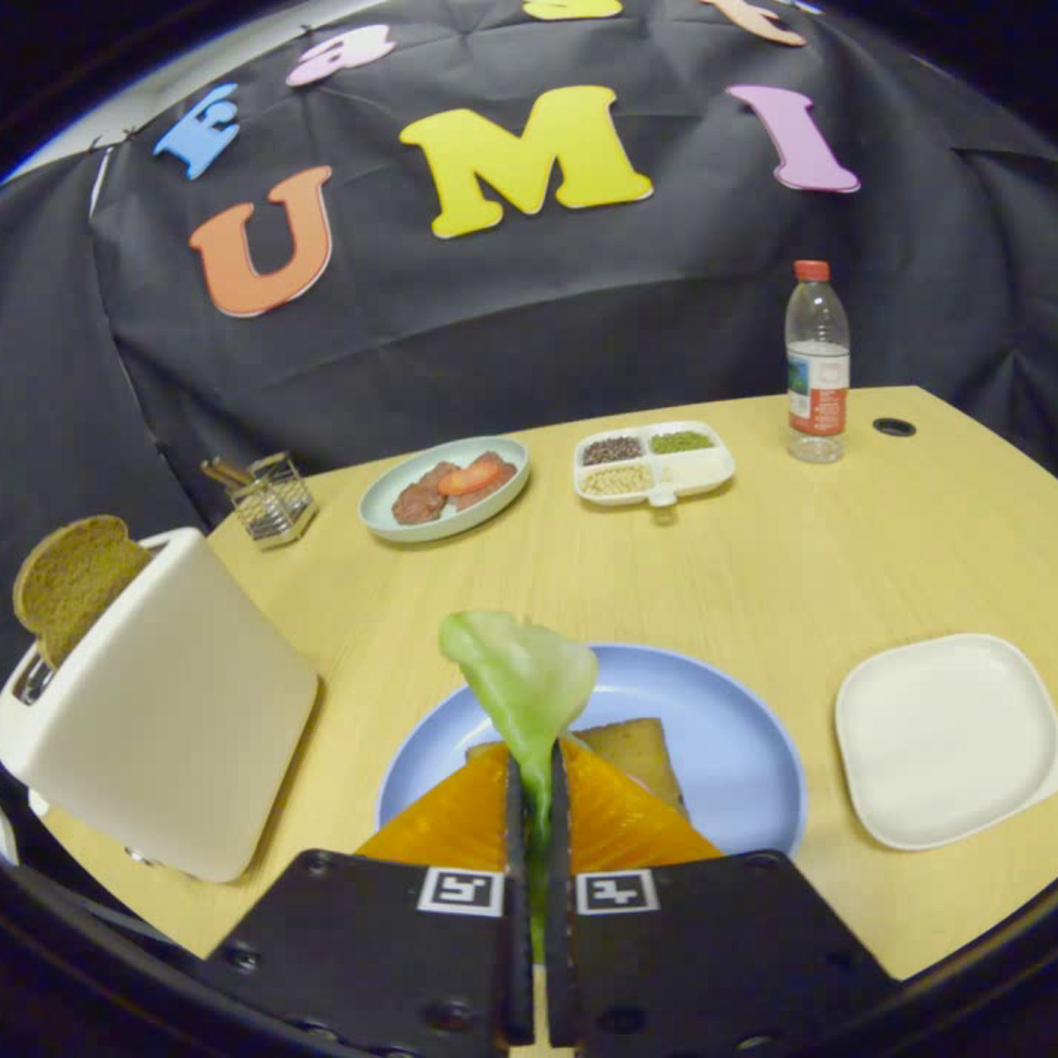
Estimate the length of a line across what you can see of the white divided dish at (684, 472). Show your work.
Actual size ≈ 16.7 cm
Edge pixels: (572, 479), (731, 453)
Size in the image = √((731 − 572)² + (479 − 453)²) = 161 px
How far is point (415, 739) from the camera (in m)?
0.22
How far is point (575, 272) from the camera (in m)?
0.62
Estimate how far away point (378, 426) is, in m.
0.77
